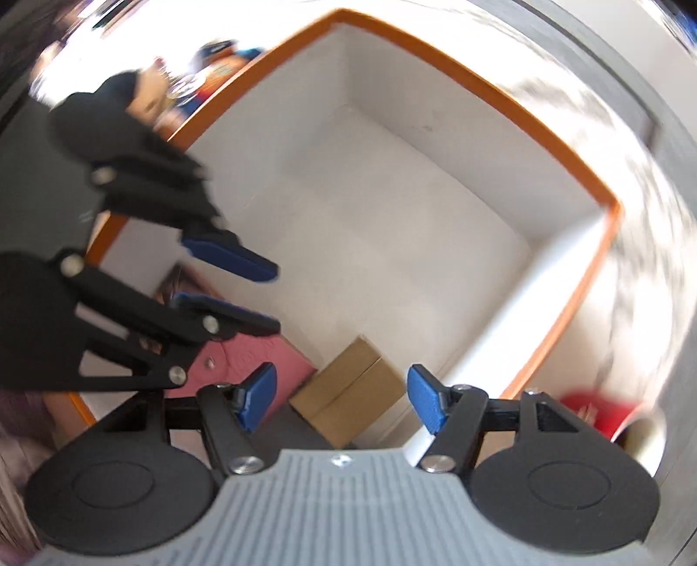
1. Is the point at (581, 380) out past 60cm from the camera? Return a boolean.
false
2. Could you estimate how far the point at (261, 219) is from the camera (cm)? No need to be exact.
34cm
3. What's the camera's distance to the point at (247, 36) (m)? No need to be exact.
0.37m
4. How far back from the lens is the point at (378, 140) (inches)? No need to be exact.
13in
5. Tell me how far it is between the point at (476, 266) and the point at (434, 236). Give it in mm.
51mm
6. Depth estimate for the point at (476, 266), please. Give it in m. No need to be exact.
0.30m
